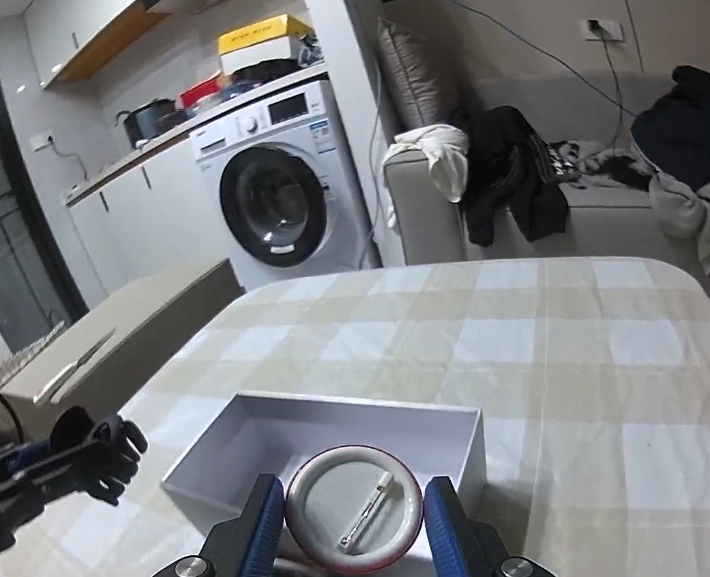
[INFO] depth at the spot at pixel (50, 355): 63.7 cm
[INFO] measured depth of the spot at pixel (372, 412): 24.8 cm
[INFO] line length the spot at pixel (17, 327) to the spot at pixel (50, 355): 165.7 cm
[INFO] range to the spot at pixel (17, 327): 173.2 cm
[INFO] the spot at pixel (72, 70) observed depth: 179.8 cm
